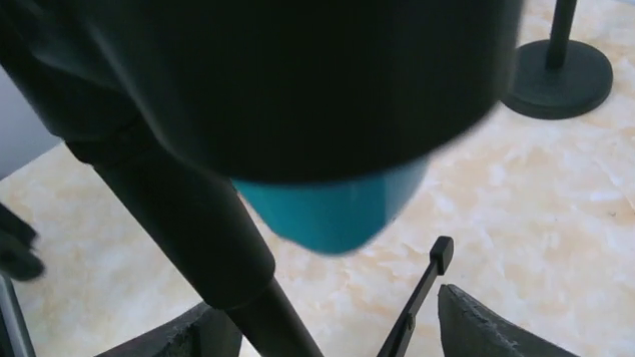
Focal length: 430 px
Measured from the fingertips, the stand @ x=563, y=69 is 391 millimetres away.
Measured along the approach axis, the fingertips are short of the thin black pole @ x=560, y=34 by 314 millimetres.
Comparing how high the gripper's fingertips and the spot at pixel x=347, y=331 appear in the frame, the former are higher.
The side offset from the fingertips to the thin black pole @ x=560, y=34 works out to 195 millimetres right.
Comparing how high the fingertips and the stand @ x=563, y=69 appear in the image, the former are lower.
